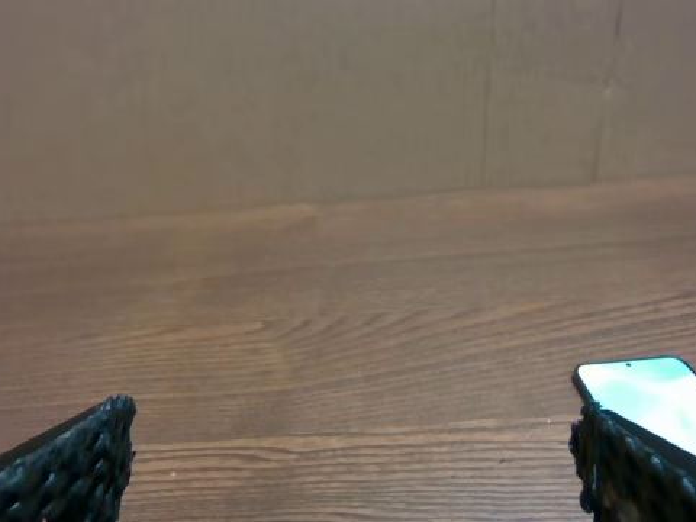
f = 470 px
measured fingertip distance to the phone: 280 millimetres
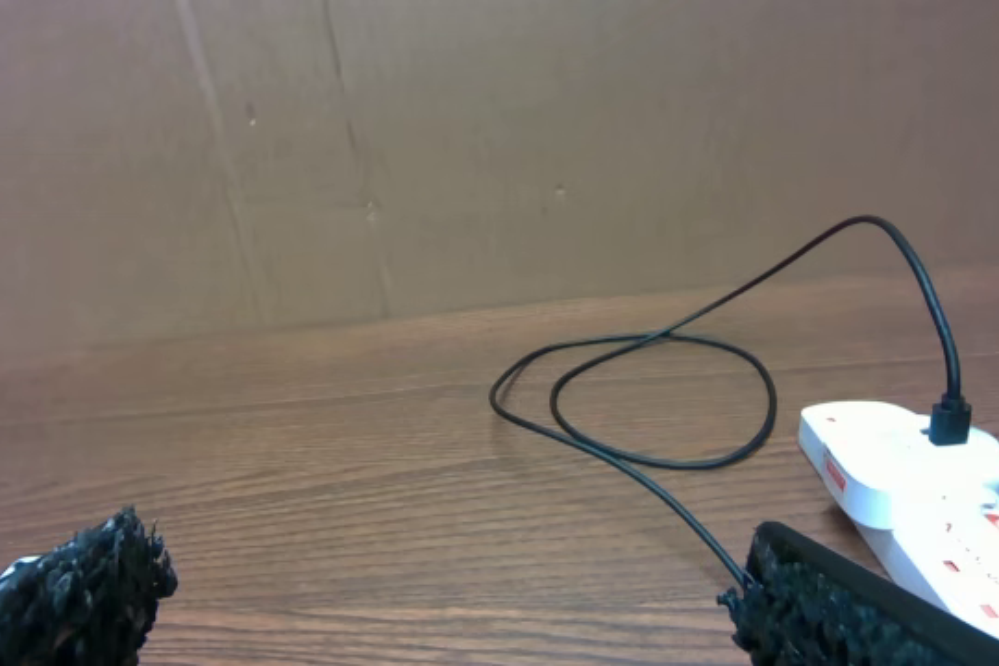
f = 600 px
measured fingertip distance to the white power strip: 285 millimetres
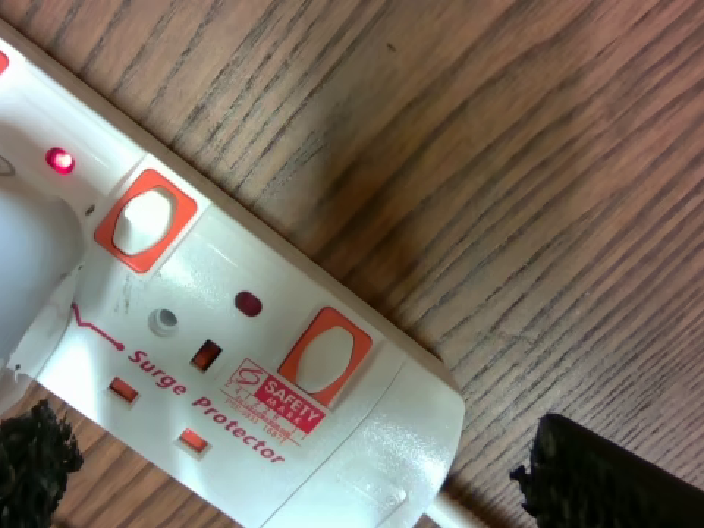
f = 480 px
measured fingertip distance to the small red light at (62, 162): 82 millimetres
